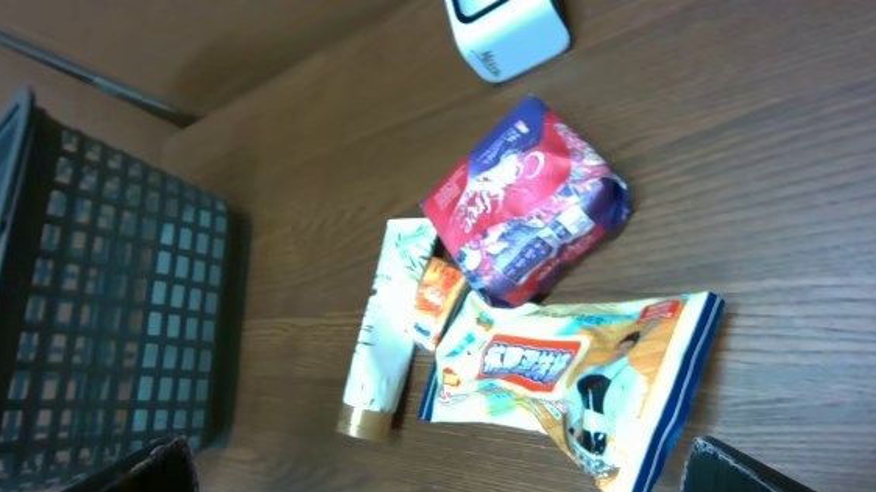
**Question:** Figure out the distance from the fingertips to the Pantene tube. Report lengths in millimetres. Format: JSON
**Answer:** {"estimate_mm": 364}

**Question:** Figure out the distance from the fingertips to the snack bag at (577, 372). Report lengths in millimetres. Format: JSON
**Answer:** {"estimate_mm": 232}

